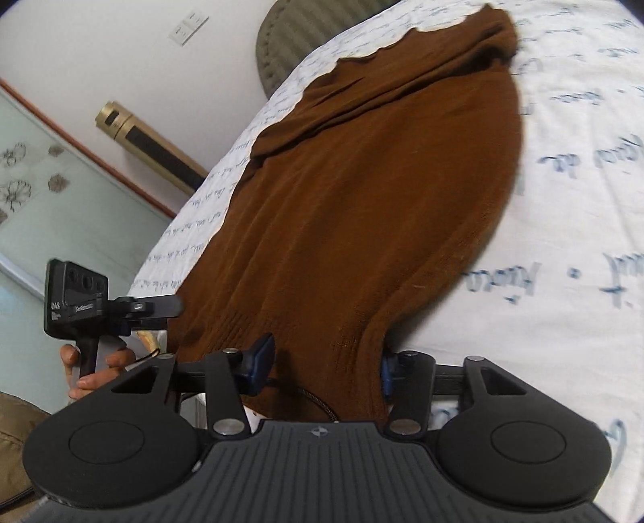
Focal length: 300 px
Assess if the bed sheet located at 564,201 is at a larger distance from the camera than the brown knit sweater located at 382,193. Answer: No.
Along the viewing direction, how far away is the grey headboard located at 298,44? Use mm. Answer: Approximately 1007 mm.
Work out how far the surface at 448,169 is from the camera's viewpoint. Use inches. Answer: Approximately 6.8 in.
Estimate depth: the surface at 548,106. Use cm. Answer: Approximately 14.2 cm.
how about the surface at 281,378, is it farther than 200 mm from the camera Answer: No.
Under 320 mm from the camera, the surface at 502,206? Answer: Yes.
